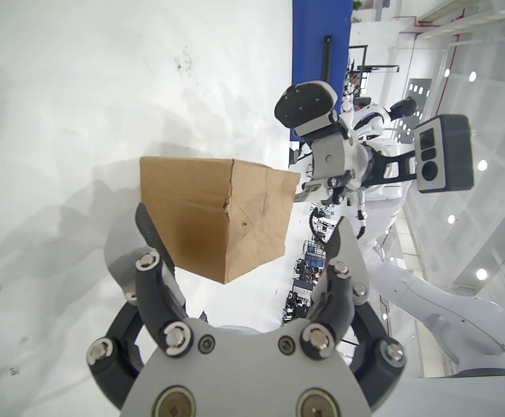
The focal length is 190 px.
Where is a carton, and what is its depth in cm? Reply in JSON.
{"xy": [206, 214], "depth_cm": 12.2}
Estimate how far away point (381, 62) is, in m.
5.090
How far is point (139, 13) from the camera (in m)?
0.117
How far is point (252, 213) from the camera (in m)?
0.137
